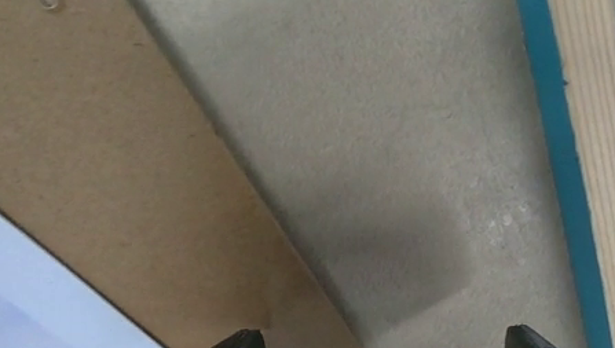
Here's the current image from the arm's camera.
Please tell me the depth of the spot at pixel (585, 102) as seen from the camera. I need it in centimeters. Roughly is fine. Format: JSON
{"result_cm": 13}
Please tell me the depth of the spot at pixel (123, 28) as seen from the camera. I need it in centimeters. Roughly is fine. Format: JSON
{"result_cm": 14}
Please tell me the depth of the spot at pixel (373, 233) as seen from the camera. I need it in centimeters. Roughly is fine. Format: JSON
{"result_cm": 16}
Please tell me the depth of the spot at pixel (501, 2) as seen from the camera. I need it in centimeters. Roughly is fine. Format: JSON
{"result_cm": 14}
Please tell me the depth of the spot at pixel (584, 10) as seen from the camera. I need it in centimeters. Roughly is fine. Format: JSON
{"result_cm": 12}
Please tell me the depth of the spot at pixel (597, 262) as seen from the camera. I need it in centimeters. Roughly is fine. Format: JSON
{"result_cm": 14}
